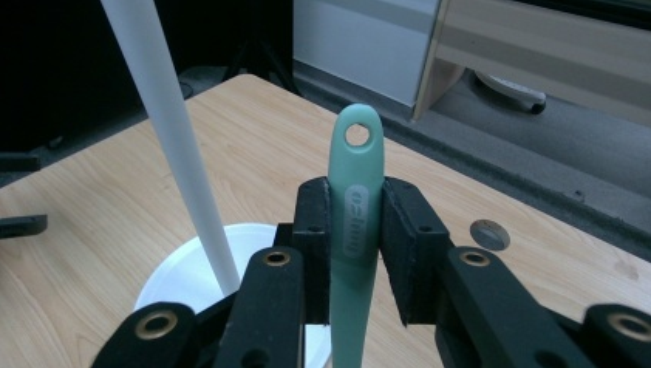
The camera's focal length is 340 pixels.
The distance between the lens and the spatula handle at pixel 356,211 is 10.1 cm.
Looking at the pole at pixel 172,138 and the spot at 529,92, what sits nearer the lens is the pole at pixel 172,138.
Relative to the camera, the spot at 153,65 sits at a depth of 14.9 cm.
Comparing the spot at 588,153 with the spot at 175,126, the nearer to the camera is the spot at 175,126.
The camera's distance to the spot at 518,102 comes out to 180.6 cm.
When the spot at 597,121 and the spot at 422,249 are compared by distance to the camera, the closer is the spot at 422,249.
